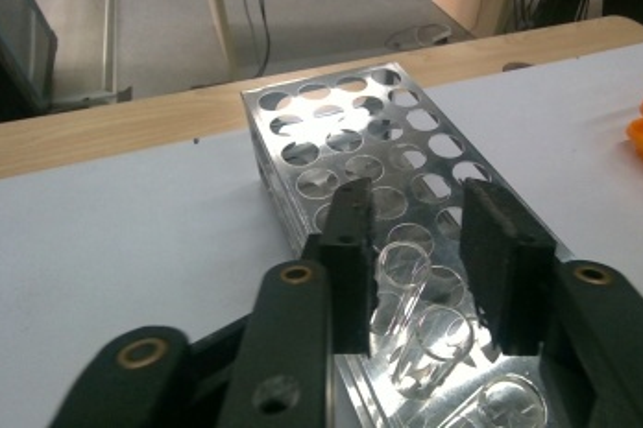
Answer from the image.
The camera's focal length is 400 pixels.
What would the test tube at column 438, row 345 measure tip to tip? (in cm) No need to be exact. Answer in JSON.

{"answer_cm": 3}

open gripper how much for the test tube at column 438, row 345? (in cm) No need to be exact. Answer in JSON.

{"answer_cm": 2}

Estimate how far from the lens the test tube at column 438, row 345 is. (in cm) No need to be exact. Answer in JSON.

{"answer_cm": 14}

